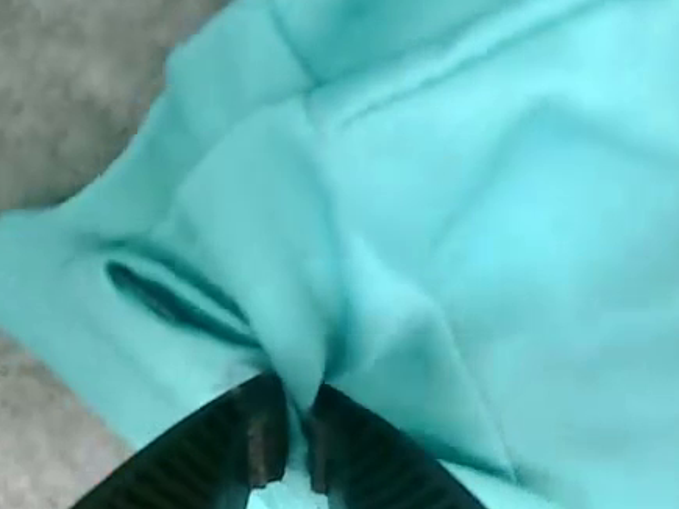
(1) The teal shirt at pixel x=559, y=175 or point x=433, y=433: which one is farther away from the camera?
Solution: point x=433, y=433
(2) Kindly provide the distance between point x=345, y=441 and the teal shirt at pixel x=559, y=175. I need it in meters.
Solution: 0.053
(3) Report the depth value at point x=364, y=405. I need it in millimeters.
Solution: 131
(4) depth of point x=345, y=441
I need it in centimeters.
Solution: 11.3
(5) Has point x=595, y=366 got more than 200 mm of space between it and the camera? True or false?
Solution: False.
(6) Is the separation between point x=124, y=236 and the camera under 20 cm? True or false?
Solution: True.
